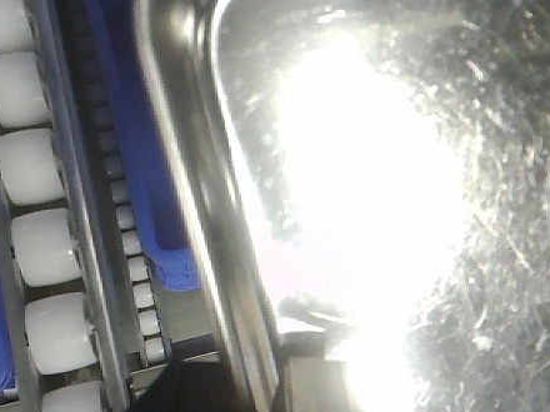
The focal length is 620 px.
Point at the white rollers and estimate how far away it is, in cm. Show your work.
Pixel: (50, 249)
Endpoints: (36, 211), (52, 284)
Size in the image = √((52 − 36)² + (284 − 211)²) = 75 px
Actual size ≈ 3.4 cm
Depth = focal length × actual size ÷ size in the image = 620 × 3.4 ÷ 75 = 28.1 cm
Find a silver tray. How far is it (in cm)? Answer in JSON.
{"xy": [513, 313], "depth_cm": 14.6}
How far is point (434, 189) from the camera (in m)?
0.14
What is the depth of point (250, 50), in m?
0.13
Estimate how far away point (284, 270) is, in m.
0.14
